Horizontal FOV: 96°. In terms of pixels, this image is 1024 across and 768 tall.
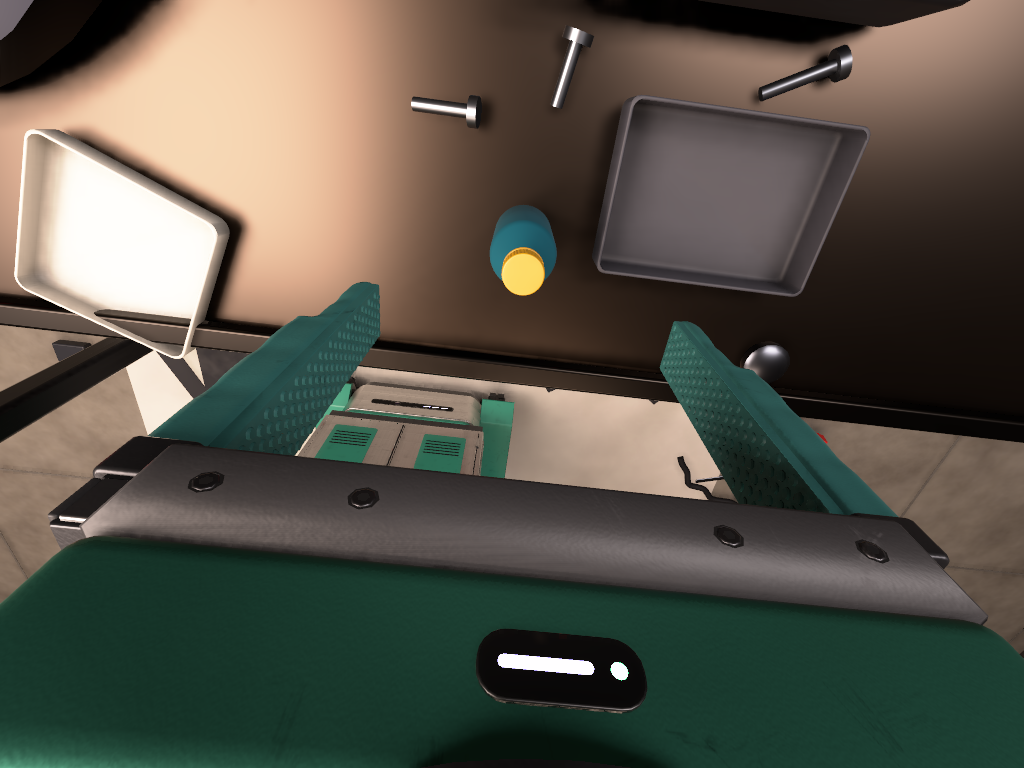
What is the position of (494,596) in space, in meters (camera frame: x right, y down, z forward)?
(-0.002, 0.027, 0.059)

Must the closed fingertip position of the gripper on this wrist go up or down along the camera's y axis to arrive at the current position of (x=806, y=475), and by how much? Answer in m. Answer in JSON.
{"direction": "down", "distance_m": 0.047}

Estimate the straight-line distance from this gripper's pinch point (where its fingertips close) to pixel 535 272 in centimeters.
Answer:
10.0

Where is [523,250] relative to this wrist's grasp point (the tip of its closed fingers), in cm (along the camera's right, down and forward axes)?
(0.2, -6.0, 8.9)

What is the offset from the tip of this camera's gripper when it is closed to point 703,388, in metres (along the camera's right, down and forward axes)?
(0.064, 0.027, -0.039)

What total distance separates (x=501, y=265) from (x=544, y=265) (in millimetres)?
30

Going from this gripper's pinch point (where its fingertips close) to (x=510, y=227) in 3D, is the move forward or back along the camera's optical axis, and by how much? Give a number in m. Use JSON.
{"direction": "forward", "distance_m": 0.120}

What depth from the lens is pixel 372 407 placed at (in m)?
1.19

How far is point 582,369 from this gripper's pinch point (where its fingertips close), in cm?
26.1

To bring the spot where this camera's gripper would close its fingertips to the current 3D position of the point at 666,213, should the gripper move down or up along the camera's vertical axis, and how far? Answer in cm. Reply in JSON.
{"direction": "up", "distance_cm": 12.2}

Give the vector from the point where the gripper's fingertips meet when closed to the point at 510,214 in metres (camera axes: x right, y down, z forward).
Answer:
(-0.007, -0.109, 0.158)

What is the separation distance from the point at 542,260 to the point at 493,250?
0.149 feet

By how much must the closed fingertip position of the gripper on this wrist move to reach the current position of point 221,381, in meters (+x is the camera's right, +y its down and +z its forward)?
(-0.079, 0.025, -0.091)

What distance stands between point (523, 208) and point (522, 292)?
0.11 m

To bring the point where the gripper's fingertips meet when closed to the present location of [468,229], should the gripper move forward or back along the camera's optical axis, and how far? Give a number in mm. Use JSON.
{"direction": "forward", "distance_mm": 203}

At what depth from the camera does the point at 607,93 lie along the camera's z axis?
35.8cm

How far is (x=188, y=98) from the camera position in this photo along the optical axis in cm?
36.6

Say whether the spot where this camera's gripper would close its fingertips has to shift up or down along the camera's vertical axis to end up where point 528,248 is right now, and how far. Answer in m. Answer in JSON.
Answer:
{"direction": "up", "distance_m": 0.064}

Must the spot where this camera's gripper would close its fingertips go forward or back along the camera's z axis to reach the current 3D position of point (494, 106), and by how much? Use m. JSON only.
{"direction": "forward", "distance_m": 0.157}

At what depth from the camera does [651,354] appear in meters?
0.47
